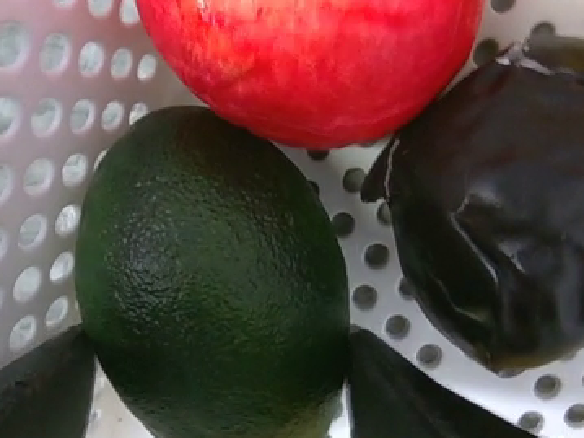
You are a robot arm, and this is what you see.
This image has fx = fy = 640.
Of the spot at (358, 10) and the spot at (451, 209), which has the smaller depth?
The spot at (358, 10)
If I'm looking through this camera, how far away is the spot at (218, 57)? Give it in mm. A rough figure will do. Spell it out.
Ninety-nine millimetres
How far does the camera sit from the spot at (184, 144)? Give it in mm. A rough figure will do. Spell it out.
One hundred twenty-two millimetres
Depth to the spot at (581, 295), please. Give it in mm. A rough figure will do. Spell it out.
One hundred ten millimetres
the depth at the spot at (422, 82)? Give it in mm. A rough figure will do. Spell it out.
One hundred five millimetres
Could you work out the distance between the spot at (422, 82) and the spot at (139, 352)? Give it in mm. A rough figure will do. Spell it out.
Seventy millimetres
